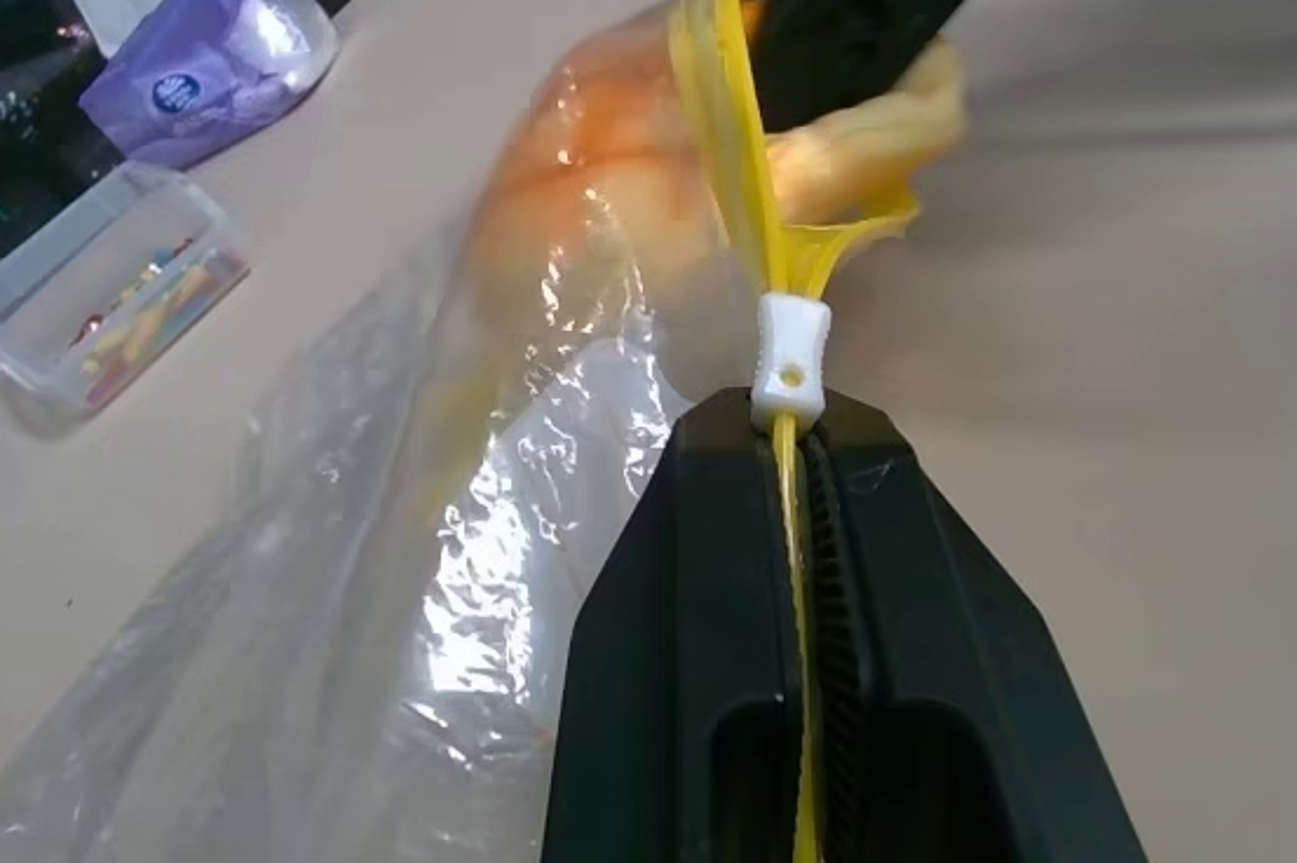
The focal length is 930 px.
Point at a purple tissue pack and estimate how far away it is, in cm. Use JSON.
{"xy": [193, 73], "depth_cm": 49.1}
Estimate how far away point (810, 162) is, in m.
0.138
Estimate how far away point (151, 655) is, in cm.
21.6
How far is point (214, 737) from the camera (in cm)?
18.5
